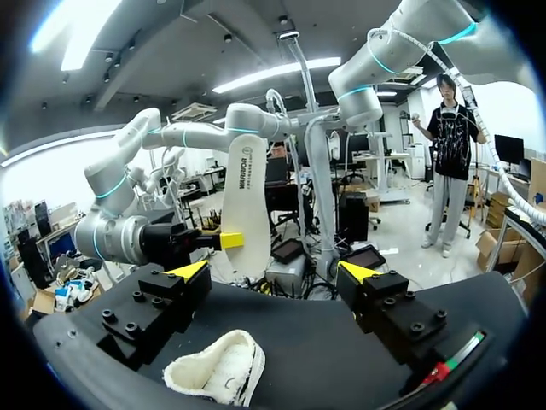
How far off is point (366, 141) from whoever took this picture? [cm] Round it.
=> 345
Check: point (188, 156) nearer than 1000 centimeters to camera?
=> Yes.
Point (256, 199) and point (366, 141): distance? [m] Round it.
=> 3.97
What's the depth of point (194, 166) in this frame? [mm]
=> 5744
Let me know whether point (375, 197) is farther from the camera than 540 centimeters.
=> No.
